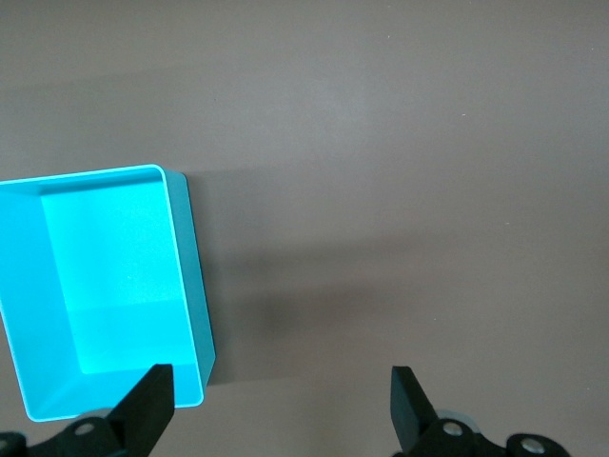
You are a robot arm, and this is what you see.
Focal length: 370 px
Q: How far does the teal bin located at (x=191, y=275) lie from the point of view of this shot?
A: 19.6 in.
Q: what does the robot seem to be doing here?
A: The open gripper is near an empty blue bin, but the exact task isn't clear.
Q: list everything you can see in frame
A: blue bin, black gripper fingers, grey surface
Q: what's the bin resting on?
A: a plain grey surface
